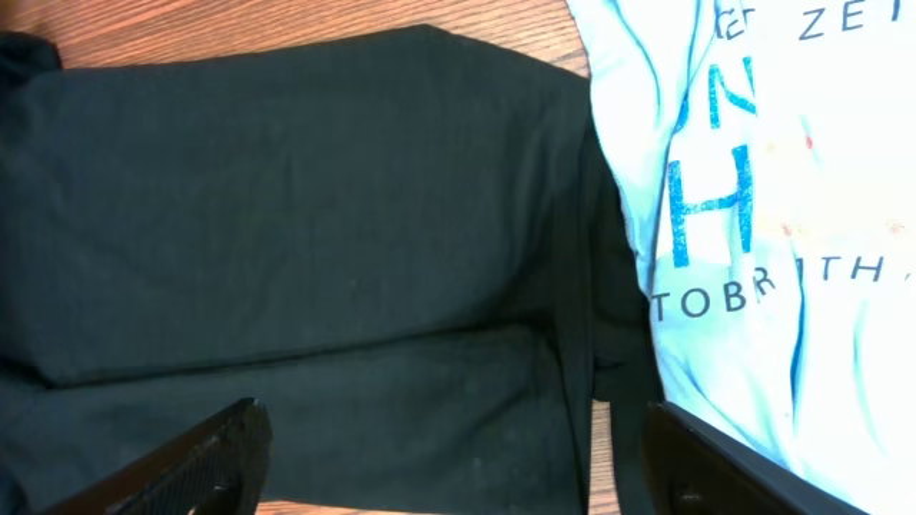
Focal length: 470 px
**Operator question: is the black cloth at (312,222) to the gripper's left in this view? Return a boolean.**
True

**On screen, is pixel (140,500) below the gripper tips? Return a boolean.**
True

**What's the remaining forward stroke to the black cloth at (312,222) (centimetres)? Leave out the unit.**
22.9

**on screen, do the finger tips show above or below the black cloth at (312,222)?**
Below

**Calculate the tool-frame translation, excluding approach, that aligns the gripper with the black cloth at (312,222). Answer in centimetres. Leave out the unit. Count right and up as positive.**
[-9.9, -4.1]

